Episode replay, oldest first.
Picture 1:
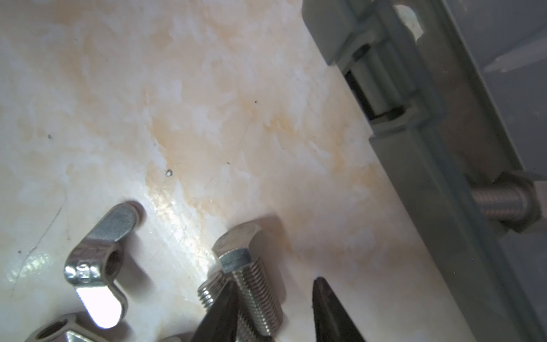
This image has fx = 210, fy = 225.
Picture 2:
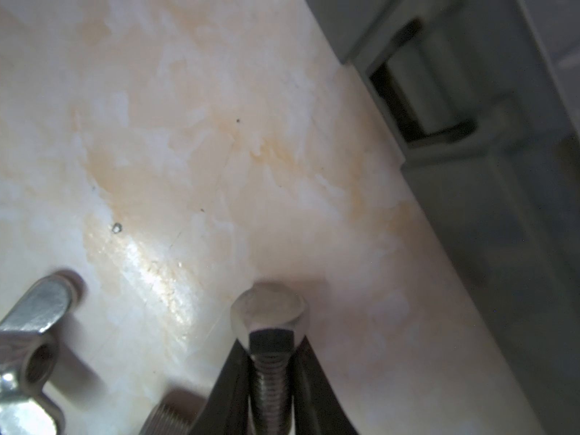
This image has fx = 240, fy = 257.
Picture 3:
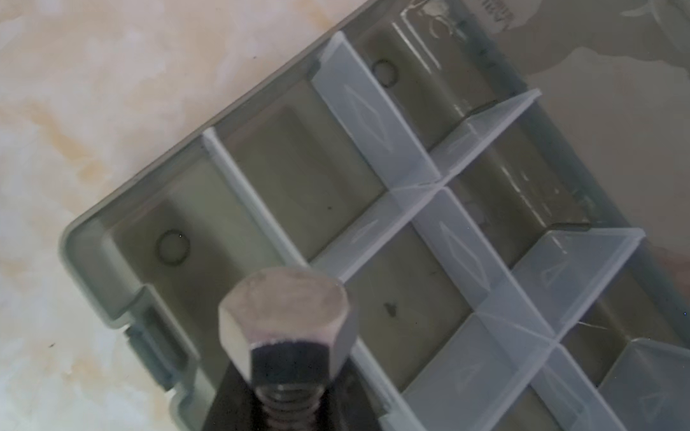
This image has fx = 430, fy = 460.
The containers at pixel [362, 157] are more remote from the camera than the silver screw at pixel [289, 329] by 0.14 m.
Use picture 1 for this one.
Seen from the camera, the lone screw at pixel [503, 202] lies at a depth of 0.10 m.
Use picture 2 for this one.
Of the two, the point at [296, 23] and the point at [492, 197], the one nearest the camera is the point at [492, 197].
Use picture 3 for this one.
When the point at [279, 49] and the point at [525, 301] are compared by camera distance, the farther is the point at [279, 49].
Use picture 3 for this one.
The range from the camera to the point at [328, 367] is 0.09 m.
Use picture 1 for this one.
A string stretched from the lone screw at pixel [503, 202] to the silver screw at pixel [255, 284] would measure 0.12 m.
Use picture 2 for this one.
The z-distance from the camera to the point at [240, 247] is 0.09 m.
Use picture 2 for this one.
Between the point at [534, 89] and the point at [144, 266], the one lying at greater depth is the point at [144, 266].
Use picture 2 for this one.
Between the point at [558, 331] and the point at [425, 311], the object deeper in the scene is the point at [425, 311].
